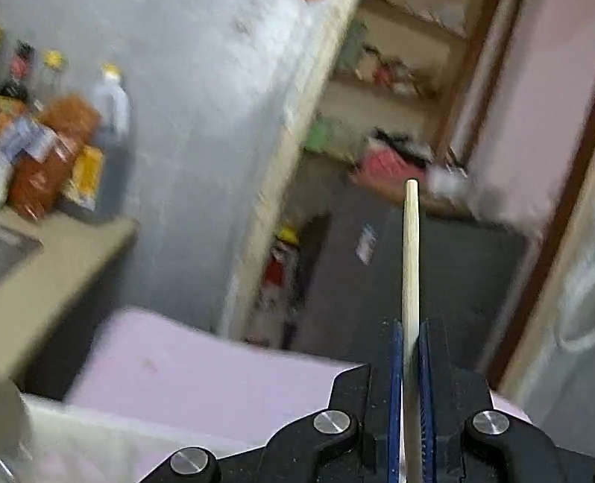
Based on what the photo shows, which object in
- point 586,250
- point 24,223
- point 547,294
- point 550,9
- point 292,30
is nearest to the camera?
point 24,223

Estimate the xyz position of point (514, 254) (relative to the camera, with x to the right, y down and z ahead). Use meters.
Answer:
(0.679, 0.047, 1.328)

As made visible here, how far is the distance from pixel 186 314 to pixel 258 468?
0.831 meters

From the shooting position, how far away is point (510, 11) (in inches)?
70.57

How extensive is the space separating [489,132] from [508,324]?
3.342 ft

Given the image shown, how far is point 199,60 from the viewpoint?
0.736m

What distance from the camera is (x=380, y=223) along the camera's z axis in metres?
1.283

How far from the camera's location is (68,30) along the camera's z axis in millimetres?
694

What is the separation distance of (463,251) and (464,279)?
0.092 meters

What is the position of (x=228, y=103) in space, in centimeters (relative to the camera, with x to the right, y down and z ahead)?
(-12.6, -23.3, 76.5)

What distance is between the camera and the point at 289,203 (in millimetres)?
2169

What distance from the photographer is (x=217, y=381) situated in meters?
0.427

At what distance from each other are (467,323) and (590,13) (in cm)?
117.6

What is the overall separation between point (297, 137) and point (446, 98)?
1.499m

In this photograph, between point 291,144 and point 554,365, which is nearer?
point 291,144

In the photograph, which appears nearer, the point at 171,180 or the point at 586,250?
the point at 171,180

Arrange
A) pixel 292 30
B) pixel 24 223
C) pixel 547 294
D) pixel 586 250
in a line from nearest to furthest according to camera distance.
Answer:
pixel 24 223 → pixel 292 30 → pixel 586 250 → pixel 547 294

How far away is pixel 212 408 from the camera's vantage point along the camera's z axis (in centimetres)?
38.6

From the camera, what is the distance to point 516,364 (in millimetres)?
1033

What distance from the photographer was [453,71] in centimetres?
199.7

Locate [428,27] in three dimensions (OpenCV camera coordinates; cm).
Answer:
(59.1, -103.1, 195.9)

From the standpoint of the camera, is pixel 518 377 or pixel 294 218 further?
pixel 294 218

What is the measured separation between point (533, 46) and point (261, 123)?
140.3 centimetres
